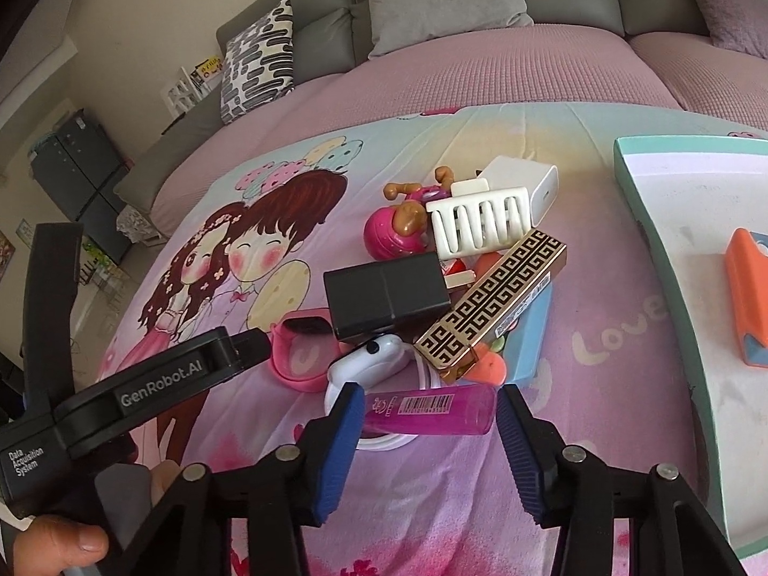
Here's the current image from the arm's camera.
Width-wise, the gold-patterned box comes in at 2.3 centimetres.
